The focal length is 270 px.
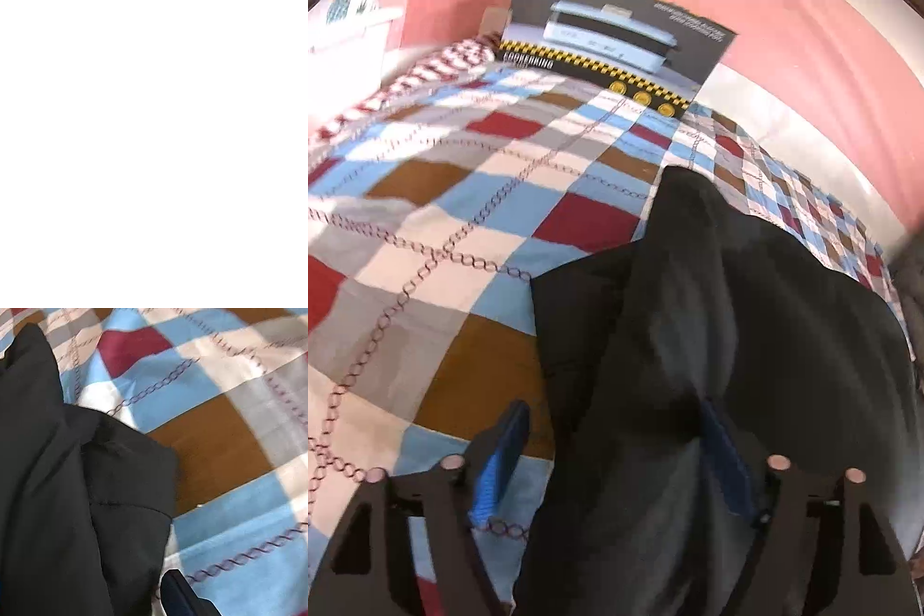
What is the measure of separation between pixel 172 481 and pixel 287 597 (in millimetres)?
86

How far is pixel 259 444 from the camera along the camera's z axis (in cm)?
15.1

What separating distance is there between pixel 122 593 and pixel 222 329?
23.8 centimetres

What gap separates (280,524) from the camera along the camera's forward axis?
12.8 centimetres

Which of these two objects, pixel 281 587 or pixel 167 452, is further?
pixel 167 452

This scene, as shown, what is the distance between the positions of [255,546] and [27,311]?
0.590 meters

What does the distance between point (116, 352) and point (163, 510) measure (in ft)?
0.595

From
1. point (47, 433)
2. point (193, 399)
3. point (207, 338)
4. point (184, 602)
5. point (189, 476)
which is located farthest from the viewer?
point (207, 338)

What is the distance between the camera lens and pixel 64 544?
10.3 cm

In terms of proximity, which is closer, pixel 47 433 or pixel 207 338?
pixel 47 433

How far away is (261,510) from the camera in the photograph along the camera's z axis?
0.133m

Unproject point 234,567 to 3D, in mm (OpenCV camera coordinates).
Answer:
(43, 50, 124)

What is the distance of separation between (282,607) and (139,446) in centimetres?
11.2

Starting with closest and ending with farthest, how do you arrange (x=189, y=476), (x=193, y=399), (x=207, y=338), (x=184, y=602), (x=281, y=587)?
(x=184, y=602), (x=281, y=587), (x=189, y=476), (x=193, y=399), (x=207, y=338)

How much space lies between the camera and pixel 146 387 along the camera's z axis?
0.680 ft

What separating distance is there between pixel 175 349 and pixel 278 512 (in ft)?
0.535

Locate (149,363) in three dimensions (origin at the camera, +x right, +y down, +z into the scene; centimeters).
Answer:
(0.0, -8.6, 22.5)

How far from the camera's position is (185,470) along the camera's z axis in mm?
162

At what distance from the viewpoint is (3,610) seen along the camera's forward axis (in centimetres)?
8.9

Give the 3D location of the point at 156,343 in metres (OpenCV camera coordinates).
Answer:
(0.008, -0.113, 0.241)

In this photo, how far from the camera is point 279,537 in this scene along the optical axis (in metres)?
0.126

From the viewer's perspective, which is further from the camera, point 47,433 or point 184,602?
point 47,433

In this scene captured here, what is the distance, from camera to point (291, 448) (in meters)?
0.143
